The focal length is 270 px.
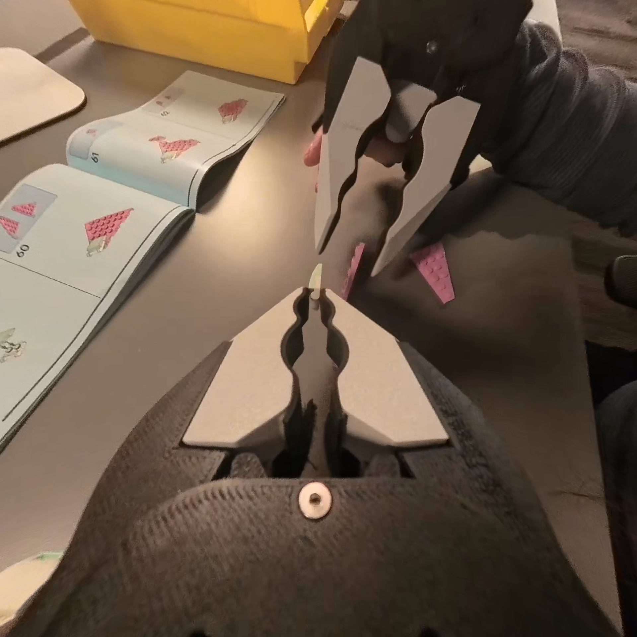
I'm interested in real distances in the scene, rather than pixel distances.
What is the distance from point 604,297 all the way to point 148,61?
4.874 feet

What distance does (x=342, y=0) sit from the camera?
0.325 meters

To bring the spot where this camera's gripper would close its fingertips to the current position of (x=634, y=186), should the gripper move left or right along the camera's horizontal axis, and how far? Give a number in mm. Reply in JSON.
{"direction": "right", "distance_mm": 260}

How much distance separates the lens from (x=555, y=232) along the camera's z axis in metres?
0.235

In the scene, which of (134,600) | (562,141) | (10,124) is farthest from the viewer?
(10,124)

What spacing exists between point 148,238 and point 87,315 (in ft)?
0.217

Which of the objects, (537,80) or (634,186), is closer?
(537,80)

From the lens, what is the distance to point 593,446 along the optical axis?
0.161 m

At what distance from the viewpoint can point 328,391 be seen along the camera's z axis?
0.549 feet

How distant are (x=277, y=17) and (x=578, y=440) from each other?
42.5cm

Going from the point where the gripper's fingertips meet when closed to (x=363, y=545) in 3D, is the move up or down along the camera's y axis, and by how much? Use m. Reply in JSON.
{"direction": "down", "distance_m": 0.053}

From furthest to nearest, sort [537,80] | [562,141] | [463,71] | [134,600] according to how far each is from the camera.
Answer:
[562,141] > [537,80] > [463,71] > [134,600]

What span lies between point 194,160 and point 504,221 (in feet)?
0.895

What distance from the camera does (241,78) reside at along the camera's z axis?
1.025 feet

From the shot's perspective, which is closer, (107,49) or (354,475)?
(354,475)

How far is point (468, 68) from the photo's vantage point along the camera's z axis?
0.446 ft

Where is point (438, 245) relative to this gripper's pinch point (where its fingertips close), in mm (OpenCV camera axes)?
(98, -45, 66)

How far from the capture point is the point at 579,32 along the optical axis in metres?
1.901

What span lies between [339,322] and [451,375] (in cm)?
11.2

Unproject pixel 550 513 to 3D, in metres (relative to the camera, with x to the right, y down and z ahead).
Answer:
(0.127, 0.106, 0.146)

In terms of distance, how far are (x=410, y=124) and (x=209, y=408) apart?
19.8 cm

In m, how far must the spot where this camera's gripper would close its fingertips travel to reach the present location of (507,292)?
0.155

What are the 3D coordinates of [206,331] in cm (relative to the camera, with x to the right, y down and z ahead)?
(-7.5, 0.9, 17.9)

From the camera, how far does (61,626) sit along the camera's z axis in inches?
1.50

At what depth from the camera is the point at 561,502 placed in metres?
0.148

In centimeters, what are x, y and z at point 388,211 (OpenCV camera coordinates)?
(6.2, -9.5, 23.6)

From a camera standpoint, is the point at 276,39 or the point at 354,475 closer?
the point at 354,475
